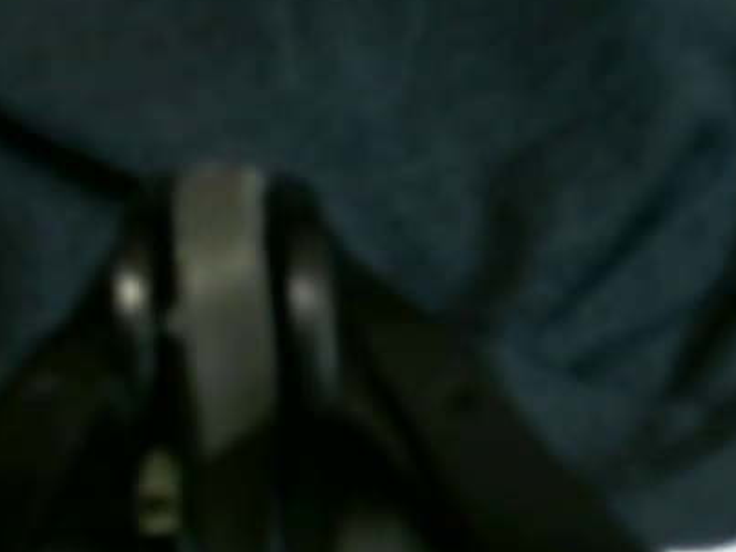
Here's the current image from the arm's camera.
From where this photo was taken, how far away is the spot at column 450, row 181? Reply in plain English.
16.5 centimeters, roughly.
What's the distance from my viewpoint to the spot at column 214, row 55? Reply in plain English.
About 15.8 centimeters from the camera.
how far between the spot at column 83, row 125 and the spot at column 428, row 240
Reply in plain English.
About 5.7 centimeters, straight-line.
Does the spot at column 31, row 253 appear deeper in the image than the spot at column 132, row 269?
Yep
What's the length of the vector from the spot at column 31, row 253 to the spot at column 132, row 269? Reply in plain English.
~6.1 centimeters
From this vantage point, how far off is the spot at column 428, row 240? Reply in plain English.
I'd estimate 16.2 centimeters.
